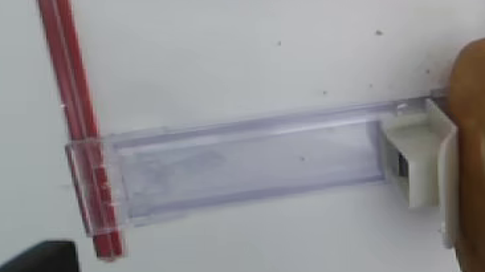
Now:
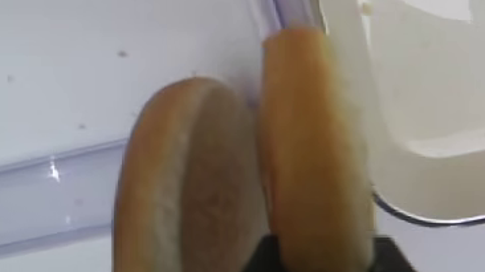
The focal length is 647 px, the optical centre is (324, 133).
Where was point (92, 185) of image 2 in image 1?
[316, 145]
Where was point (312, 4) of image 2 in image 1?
out of view
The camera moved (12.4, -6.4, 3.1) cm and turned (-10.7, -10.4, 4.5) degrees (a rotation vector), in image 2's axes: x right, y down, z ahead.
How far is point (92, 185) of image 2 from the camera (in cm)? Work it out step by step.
Match in image 1: (316, 145)
Lens distortion: small
Without the rotation = (316, 145) rotated by (10.7, 10.4, -4.5) degrees = (432, 18)
Disparity in x = 432 - 92 = 340 px
Pixels from centre = 432 - 324 = 108 px
Depth = (focal length * move right - pixels from centre * move ahead) / disparity = (647 * 12.4 - 108 * 3.1) / 340 = (8022.8 - 334.8) / 340 = 7688 / 340 = 22.6 cm
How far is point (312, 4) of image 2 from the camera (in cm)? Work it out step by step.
Match in image 1: out of view, so can't triangulate
Depth ≈ 17.4 cm
